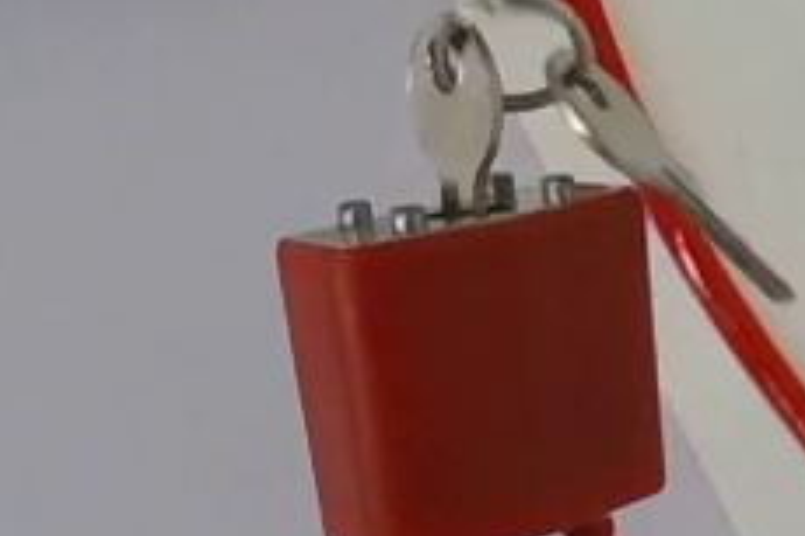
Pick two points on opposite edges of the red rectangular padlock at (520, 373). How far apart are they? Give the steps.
Actual span ≈ 3.3 cm
Edge pixels: (306, 410), (651, 352)
Span in pixels = √((651 - 306)² + (410 - 352)²) = 350 px
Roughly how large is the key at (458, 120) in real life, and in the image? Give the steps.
Actual span ≈ 1.7 cm
Edge pixels: (447, 15), (468, 210)
Span in pixels = √((468 - 447)² + (210 - 15)²) = 196 px
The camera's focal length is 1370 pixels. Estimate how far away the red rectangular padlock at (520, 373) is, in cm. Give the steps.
Depth = focal length × actual span / span in pixels = 1370 × 3.3 / 350 = 12.9 cm
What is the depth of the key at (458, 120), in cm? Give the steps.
Depth = focal length × actual span / span in pixels = 1370 × 1.7 / 196 = 11.9 cm
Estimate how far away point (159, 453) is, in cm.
54.6
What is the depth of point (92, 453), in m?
0.541
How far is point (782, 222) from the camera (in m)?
0.402
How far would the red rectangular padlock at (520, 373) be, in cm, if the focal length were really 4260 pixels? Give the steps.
Depth = focal length × actual span / span in pixels = 4260 × 3.3 / 350 = 40.2 cm
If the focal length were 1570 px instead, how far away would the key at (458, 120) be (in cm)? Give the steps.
Depth = focal length × actual span / span in pixels = 1570 × 1.7 / 196 = 13.6 cm
